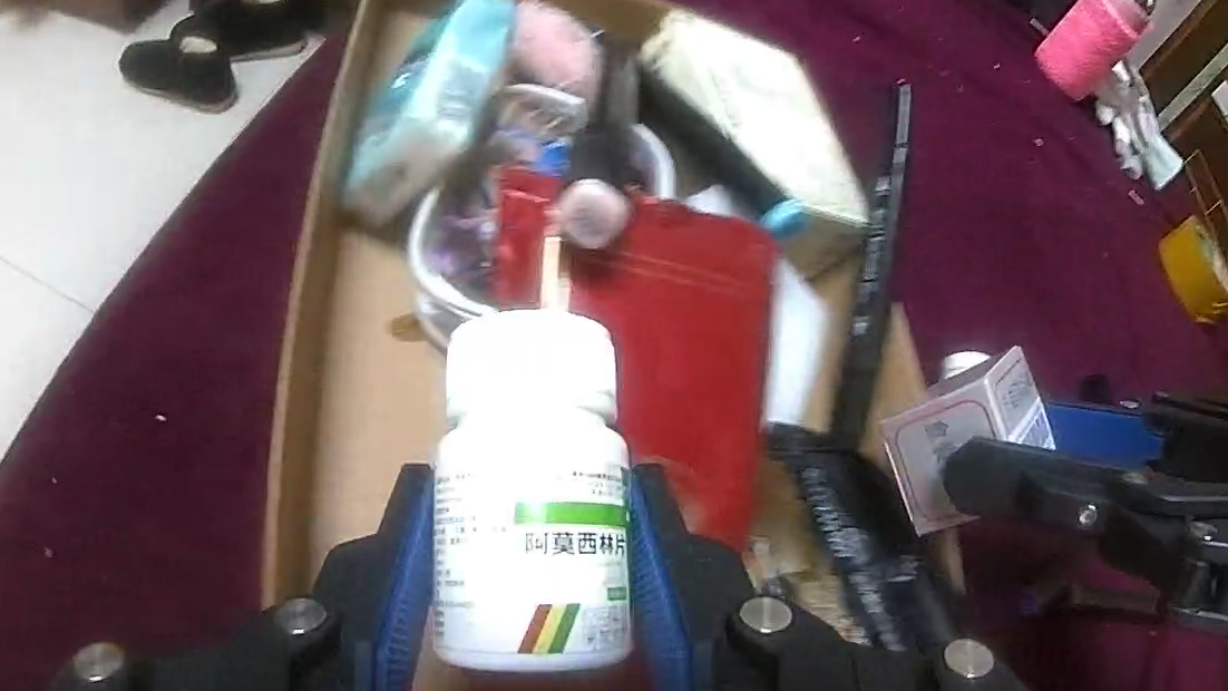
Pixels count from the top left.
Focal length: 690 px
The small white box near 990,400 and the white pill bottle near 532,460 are 0.118 m apart.
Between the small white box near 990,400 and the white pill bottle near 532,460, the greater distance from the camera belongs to the small white box.
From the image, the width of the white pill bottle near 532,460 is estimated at 0.030 m.
